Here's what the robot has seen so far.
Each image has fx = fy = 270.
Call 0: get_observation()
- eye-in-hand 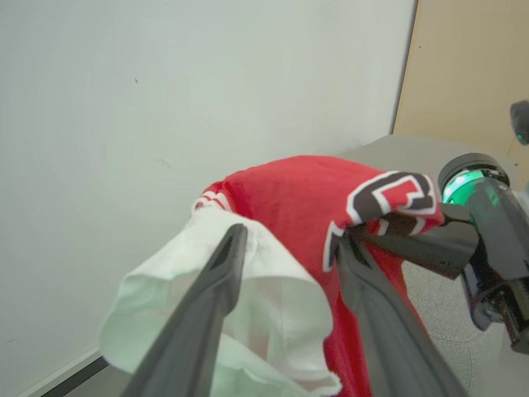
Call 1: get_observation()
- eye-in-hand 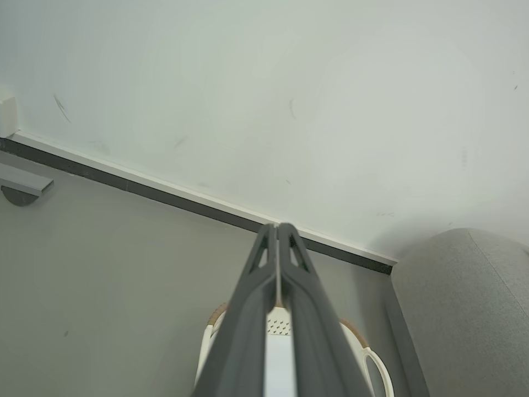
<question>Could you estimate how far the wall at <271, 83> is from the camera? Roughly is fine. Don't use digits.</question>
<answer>fifty-six centimetres</answer>
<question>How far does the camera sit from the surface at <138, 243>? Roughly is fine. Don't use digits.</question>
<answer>sixty-two centimetres</answer>
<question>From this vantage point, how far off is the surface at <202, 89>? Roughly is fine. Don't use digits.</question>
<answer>fifty-seven centimetres</answer>
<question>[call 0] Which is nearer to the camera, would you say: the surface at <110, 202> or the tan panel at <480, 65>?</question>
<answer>the surface at <110, 202></answer>
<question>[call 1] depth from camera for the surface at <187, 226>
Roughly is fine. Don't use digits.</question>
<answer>seventy-two centimetres</answer>
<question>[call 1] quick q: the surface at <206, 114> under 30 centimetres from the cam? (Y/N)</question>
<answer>N</answer>
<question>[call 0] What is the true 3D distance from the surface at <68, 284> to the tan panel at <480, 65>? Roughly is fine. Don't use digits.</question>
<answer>one hundred sixty-two centimetres</answer>
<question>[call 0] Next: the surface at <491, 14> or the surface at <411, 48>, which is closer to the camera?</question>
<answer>the surface at <491, 14></answer>
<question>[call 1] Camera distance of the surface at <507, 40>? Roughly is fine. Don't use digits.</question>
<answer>forty-eight centimetres</answer>
